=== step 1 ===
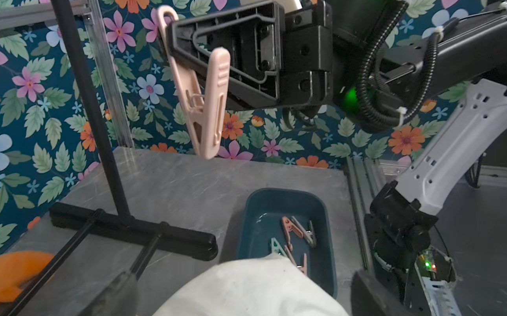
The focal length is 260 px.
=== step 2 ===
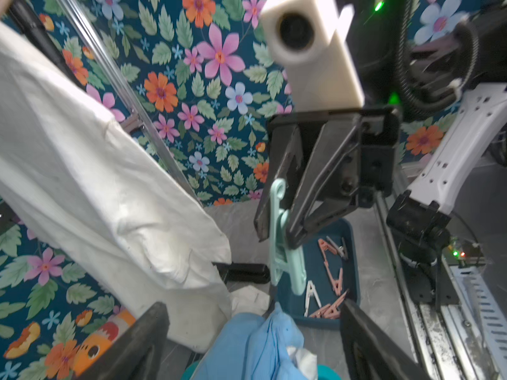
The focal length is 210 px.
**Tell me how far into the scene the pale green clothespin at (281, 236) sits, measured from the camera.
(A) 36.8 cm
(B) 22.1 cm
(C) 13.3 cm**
C

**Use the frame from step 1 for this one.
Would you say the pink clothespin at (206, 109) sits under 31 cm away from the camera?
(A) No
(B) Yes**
B

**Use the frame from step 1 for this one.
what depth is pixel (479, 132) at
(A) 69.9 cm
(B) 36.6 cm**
B

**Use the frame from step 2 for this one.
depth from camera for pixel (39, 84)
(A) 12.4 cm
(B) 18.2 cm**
B

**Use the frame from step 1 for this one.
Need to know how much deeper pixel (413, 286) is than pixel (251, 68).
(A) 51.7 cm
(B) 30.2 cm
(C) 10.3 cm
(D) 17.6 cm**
B

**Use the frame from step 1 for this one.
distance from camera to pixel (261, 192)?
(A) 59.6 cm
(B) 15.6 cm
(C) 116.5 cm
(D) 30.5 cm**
A

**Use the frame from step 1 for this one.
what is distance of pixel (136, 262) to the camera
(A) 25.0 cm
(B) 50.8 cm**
B

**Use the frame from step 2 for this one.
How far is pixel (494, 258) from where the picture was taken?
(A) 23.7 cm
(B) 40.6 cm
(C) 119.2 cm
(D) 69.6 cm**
B

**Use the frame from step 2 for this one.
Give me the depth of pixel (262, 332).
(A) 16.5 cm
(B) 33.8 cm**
B

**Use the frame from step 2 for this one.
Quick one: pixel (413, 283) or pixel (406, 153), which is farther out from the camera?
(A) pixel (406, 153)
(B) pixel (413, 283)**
A

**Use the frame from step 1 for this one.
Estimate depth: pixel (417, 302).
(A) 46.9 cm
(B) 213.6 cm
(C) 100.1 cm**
A

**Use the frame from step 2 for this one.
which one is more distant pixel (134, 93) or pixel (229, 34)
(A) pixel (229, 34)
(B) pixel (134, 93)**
B

